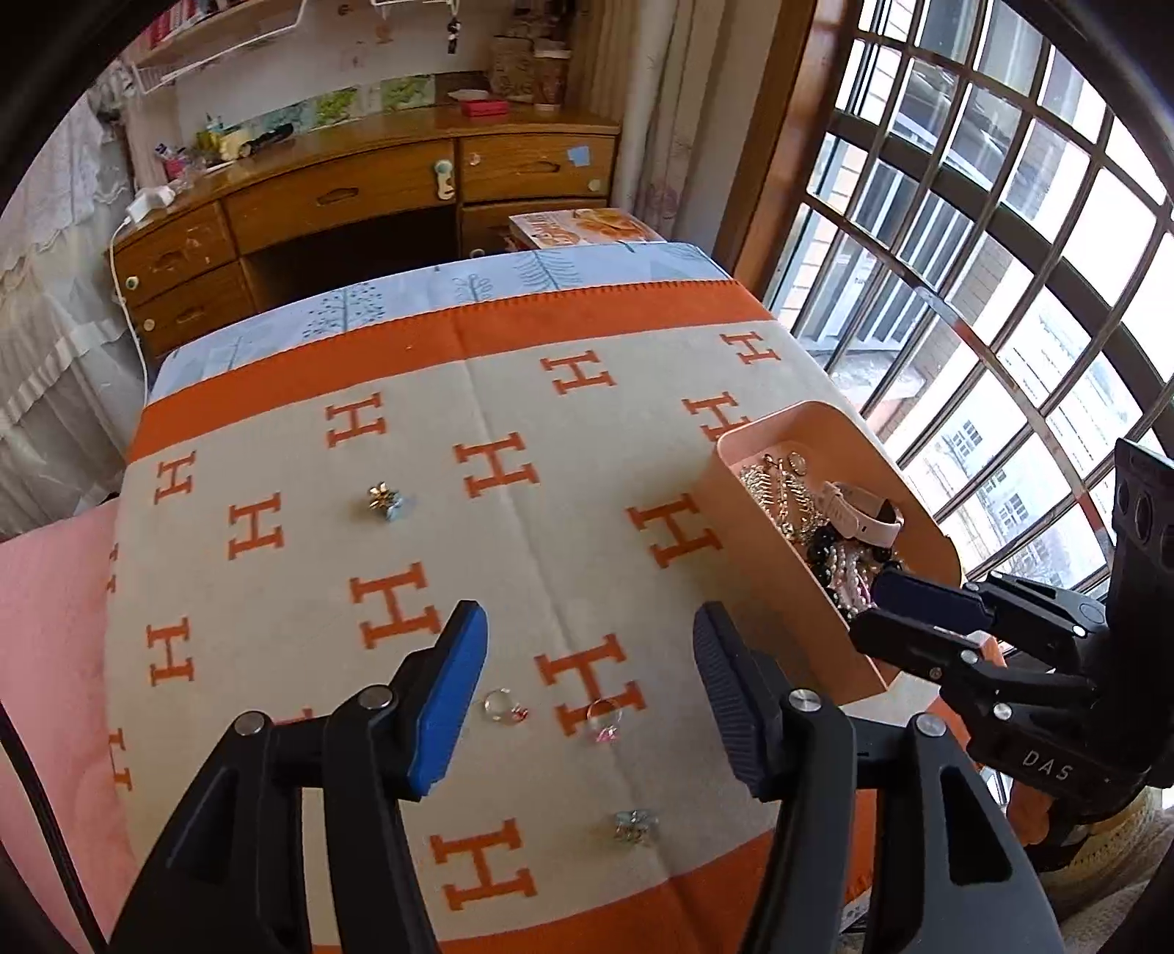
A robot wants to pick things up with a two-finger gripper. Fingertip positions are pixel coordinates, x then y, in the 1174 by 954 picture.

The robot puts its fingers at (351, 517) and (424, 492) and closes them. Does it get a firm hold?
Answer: Yes

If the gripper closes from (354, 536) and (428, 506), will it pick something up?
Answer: No

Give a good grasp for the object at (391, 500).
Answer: [[361, 496], [413, 511]]

